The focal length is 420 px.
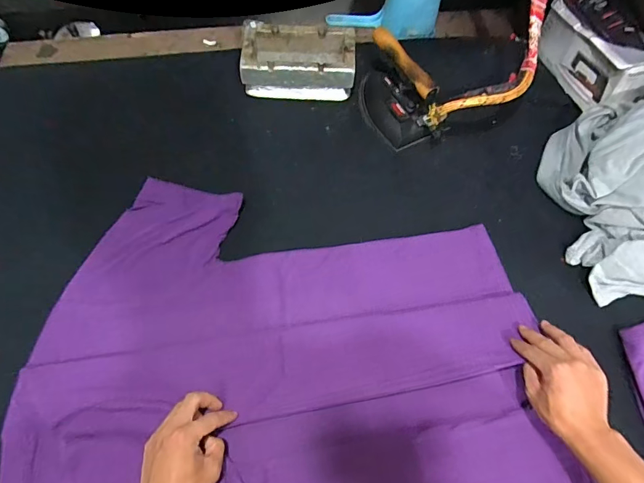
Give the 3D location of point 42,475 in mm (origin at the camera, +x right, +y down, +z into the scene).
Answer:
(-340, 284, 515)

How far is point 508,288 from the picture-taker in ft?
2.15

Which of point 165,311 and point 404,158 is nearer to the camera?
point 165,311

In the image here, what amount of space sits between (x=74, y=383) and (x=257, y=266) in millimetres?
293

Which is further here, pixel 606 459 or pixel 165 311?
pixel 165 311

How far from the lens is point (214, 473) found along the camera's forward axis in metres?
0.49

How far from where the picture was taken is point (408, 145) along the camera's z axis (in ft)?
2.67

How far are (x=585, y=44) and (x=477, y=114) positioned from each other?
237 millimetres

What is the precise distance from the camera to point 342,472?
1.842 feet

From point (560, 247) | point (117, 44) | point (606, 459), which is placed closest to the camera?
point (606, 459)

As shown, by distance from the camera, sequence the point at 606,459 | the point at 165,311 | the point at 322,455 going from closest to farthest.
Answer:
the point at 606,459, the point at 322,455, the point at 165,311

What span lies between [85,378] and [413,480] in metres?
0.46

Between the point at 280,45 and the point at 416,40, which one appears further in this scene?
the point at 416,40

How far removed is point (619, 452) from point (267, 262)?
0.50 meters

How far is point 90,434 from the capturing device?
536 millimetres

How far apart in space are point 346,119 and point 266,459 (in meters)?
0.61

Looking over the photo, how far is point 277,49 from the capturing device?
0.88 meters

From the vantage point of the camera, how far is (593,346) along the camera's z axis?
655 millimetres

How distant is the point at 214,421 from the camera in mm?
519

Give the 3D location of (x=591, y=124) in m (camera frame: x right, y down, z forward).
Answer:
(0.486, -0.210, 0.764)

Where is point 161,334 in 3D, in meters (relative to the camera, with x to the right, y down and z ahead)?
(-0.233, 0.135, 0.616)

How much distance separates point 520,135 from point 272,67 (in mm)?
496

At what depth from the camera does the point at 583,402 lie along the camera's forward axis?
0.49 metres
